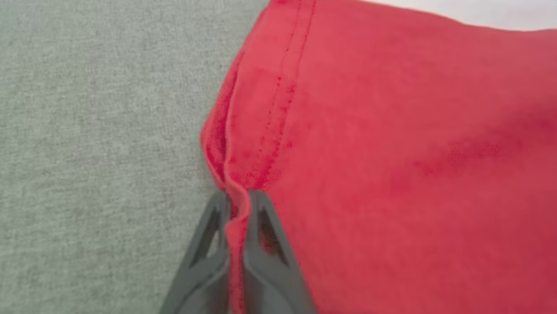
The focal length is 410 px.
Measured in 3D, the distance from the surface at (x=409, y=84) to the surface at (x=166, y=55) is 99 millimetres.
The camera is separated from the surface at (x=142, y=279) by 101 millimetres.
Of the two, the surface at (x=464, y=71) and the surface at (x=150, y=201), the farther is the surface at (x=464, y=71).
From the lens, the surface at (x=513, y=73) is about 174 millimetres away.
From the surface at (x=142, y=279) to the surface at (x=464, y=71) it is 148 millimetres.
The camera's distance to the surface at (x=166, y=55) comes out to 171 millimetres.
